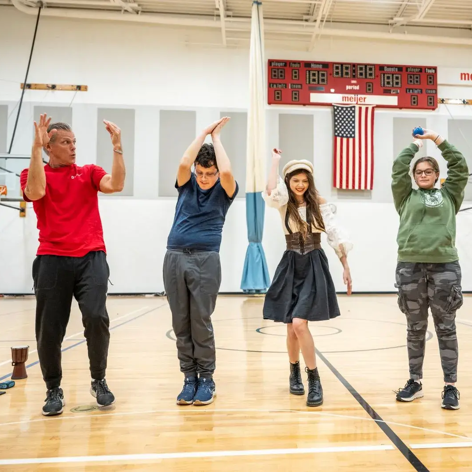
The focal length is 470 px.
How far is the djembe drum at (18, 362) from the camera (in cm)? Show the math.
Edge pixels: (20, 346), (20, 379)
True size ≈ 22.0 cm
Apparent size = 379 − 346 = 33 px
Distance from the camera = focal length × true size ÷ apparent size = 470 × 22.0 ÷ 33 = 313.3 cm
